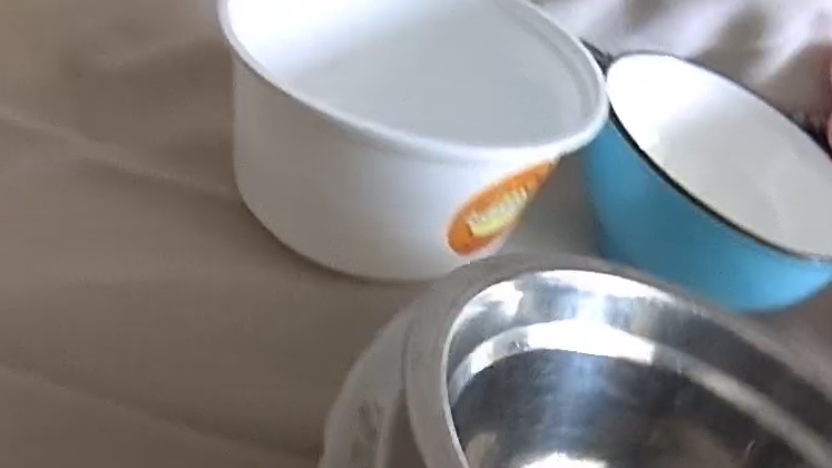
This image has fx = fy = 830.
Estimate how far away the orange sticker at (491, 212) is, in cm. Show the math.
Physical size ≈ 4.7 cm
Edges: (449, 244), (554, 166)
Apparent size = sqrt((554 - 449)^2 + (244 - 166)^2) = 131 px
Distance = focal length * physical size / apparent size = 830 * 4.7 / 131 = 29.8 cm
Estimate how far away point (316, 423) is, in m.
0.258
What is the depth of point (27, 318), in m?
0.245
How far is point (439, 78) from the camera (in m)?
0.352
